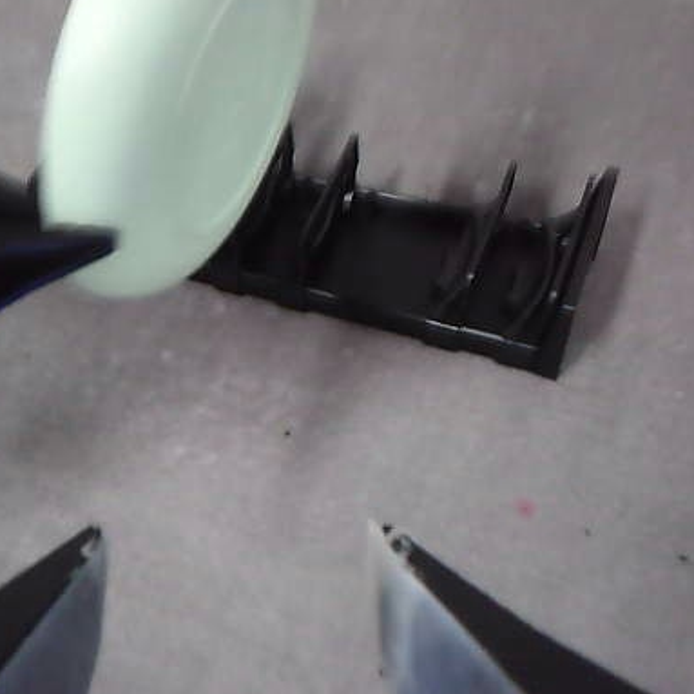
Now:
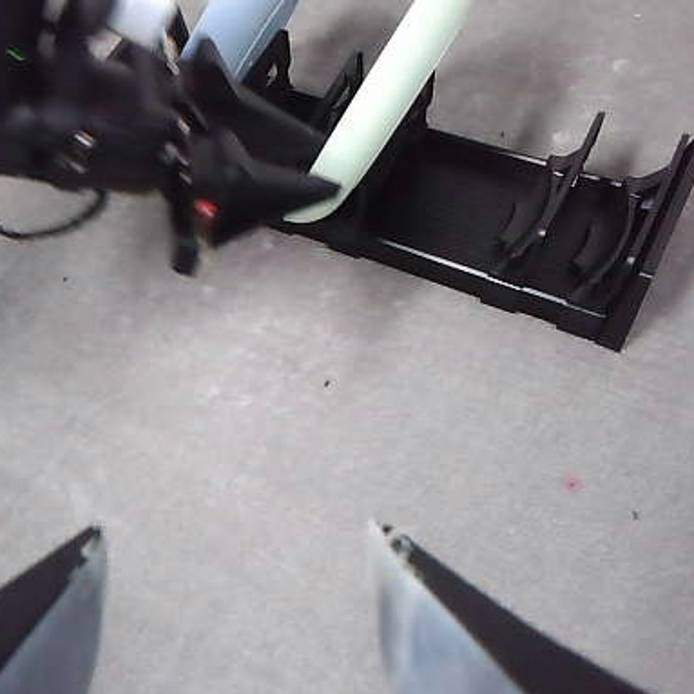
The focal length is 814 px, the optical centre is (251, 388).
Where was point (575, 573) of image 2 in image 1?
[537, 593]
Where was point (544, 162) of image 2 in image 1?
[468, 210]
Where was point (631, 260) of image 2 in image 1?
[554, 293]
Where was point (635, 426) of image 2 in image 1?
[578, 448]
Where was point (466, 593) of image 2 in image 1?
on the gripper
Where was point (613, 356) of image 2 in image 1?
[551, 384]
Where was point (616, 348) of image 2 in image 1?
[553, 377]
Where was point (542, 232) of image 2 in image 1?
[471, 275]
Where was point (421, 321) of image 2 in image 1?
[370, 367]
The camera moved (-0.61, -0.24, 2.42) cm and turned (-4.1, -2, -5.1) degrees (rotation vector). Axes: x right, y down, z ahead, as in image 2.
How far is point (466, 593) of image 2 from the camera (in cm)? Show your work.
Same point in image 1: it moves with the camera, so can't triangulate
Depth ≈ 10.8 cm
